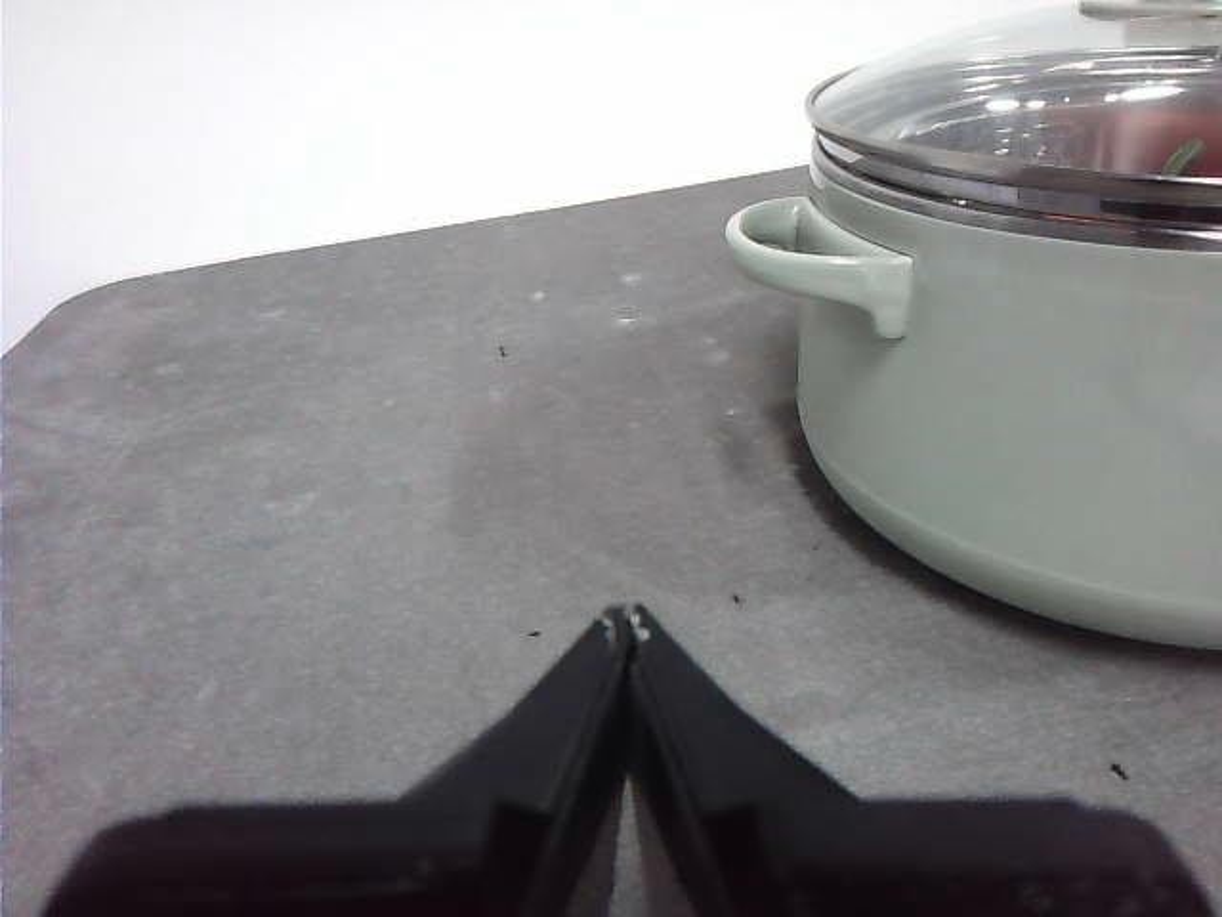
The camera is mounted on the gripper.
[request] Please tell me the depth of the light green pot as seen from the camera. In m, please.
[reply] 0.233 metres
